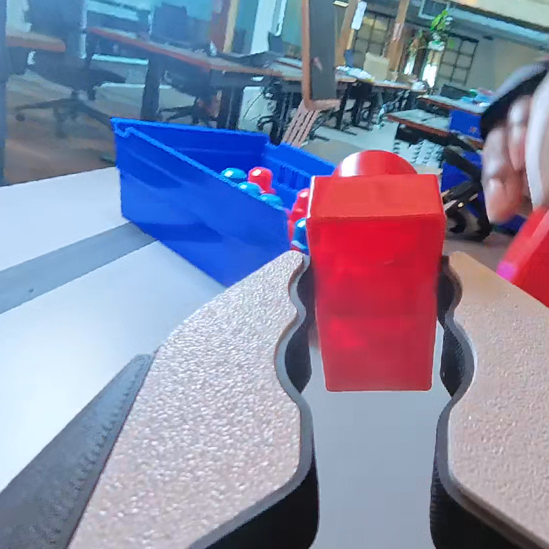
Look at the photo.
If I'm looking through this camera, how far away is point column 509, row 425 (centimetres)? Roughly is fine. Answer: 7 cm
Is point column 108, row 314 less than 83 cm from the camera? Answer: yes
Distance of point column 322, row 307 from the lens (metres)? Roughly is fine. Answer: 0.14 m
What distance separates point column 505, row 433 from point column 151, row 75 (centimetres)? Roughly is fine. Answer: 363 cm
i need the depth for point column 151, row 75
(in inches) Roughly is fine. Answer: 135 in
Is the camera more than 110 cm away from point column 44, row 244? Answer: no
